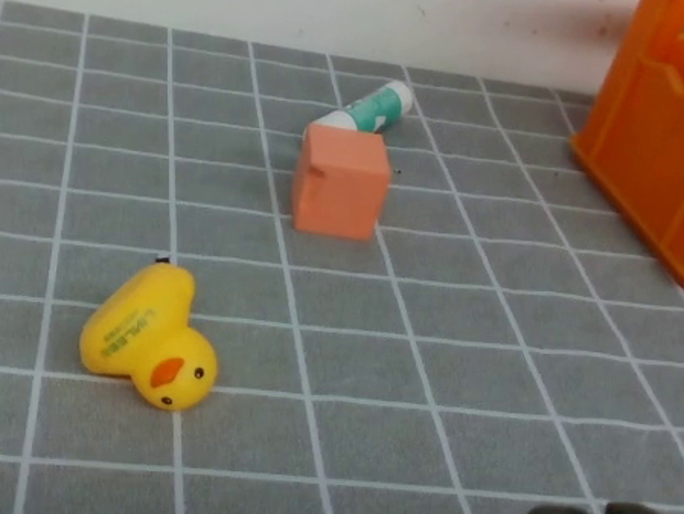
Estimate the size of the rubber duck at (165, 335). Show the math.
Actual size ≈ 4.5 cm
Endpoints: (106, 304), (216, 362)
Size in pixels = sqrt((216 - 106)^2 + (362 - 304)^2) = 124 px
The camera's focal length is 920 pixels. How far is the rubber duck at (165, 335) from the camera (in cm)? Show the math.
Depth = focal length * actual size / size in pixels = 920 * 4.5 / 124 = 33.4 cm
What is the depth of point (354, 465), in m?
0.327
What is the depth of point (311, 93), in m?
0.543
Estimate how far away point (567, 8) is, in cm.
57.6
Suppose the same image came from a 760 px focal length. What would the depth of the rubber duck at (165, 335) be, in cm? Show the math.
Depth = focal length * actual size / size in pixels = 760 * 4.5 / 124 = 27.6 cm
